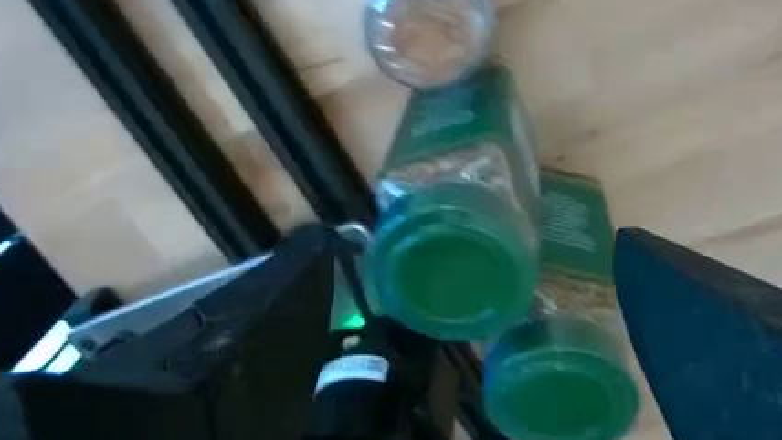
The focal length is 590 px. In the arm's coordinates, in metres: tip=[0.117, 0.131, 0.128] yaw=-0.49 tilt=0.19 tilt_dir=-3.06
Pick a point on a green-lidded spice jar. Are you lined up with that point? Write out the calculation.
Green-lidded spice jar: pixel (454, 265)
Going straight down, the gripper lands at: (498, 51)
Offset right in the picture: about -0.006 m
Offset up in the picture: about -0.028 m
Picture right, in the arm's axes = (cos(yaw), sin(yaw)) = (cos(-0.49), sin(-0.49)) = (0.882, -0.471)
Picture up, in the arm's axes = (-sin(yaw), cos(yaw)) = (0.471, 0.882)
Move = offset right * picture right + offset up * picture up = -0.006 * (0.882, -0.471) + (-0.028) * (0.471, 0.882) = (-0.018, -0.022) m
New position = tip + move = (0.117, 0.131) + (-0.018, -0.022) = (0.099, 0.109) m
Length of the move = sqrt((-0.018)^2 + (-0.022)^2) = 0.028 m
Lined up (within 0.02 m)? 0.028 >= 0.02, so no
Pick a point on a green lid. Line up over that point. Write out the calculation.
Green lid: pixel (560, 384)
Going straight down, the gripper lands at: (498, 51)
Offset right in the picture: about 0.025 m
Offset up in the picture: about -0.066 m
Picture right, in the arm's axes = (cos(yaw), sin(yaw)) = (cos(-0.49), sin(-0.49)) = (0.882, -0.471)
Picture up, in the arm's axes = (-sin(yaw), cos(yaw)) = (0.471, 0.882)
Move = offset right * picture right + offset up * picture up = 0.025 * (0.882, -0.471) + (-0.066) * (0.471, 0.882) = (-0.009, -0.070) m
New position = tip + move = (0.117, 0.131) + (-0.009, -0.070) = (0.108, 0.061) m
Length of the move = sqrt((-0.009)^2 + (-0.070)^2) = 0.071 m
Lined up already (within 0.02 m)? 0.071 >= 0.02, so no
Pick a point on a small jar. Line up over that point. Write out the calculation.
Small jar: pixel (430, 17)
Going straight down, the gripper lands at: (498, 51)
Offset right in the picture: about -0.020 m
Offset up in the picture: about 0.022 m
Picture right, in the arm's axes = (cos(yaw), sin(yaw)) = (cos(-0.49), sin(-0.49)) = (0.882, -0.471)
Picture up, in the arm's axes = (-sin(yaw), cos(yaw)) = (0.471, 0.882)
Move = offset right * picture right + offset up * picture up = -0.020 * (0.882, -0.471) + 0.022 * (0.471, 0.882) = (-0.007, 0.029) m
New position = tip + move = (0.117, 0.131) + (-0.007, 0.029) = (0.110, 0.160) m
Length of the move = sqrt((-0.007)^2 + 0.029^2) = 0.030 m
Lined up already (within 0.02 m)? 0.030 >= 0.02, so no
